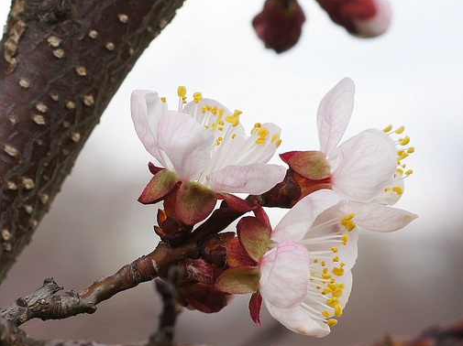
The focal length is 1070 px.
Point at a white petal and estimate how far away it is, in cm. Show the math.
Position in the image: (245, 178)
Opposite edges: (206, 182), (286, 171)
Size in the image = sqrt((286 - 206)**2 + (182 - 171)**2) = 81 px
True size ~ 1.3 cm
Distance from the camera = focal length * true size / size in the image = 1070 * 1.3 / 81 = 17.2 cm
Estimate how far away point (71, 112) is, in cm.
20.8
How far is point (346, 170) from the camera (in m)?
0.190
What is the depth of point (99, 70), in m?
0.208
